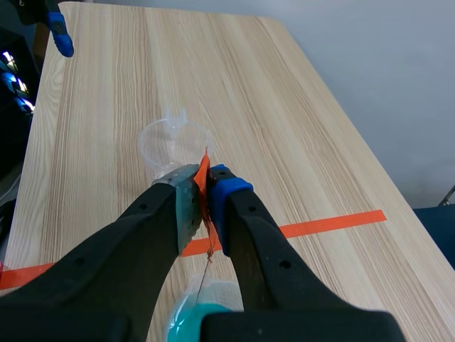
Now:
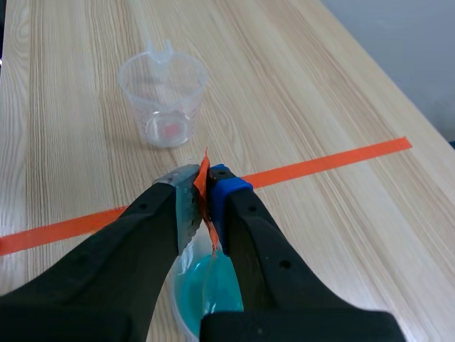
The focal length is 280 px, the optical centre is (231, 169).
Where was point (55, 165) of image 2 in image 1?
[70, 206]
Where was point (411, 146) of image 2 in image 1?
[385, 219]
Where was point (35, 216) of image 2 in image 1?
[48, 252]
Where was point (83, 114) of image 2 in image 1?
[100, 161]
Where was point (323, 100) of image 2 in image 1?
[312, 169]
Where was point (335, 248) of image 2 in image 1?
hidden
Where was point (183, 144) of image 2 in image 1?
hidden
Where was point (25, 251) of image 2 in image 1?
hidden
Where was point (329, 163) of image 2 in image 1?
[311, 228]
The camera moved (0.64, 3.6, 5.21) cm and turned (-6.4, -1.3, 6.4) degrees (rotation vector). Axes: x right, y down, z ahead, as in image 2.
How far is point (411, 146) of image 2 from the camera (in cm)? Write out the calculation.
Match in image 1: (385, 219)
Lens distortion: small
With the camera's turn undone = (385, 219) rotated by (6.4, 1.3, -6.4) degrees = (395, 170)
Disparity in y = 170 - 146 = 24 px
Pixels from centre = 170 - 169 = 1 px
Depth = (focal length × move down - pixels from centre × move ahead) / disparity = (280 × 3.6 - 1 × 5.21) / 24 = (1008 - 5.21) / 24 = 1002.79 / 24 = 41.8 cm
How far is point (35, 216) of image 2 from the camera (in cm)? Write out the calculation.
Match in image 1: (48, 252)
Lens distortion: small
With the camera's turn undone = (48, 252) rotated by (6.4, 1.3, -6.4) degrees = (70, 237)
Disparity in x = 70 - 35 = 35 px
Pixels from centre = 70 - 231 = -161 px
Depth = (focal length × move right - pixels from centre × move ahead) / disparity = (280 × 0.64 - (-161) × 5.21) / 35 = (179.2 - (-838.81)) / 35 = 1018.01 / 35 = 29.1 cm
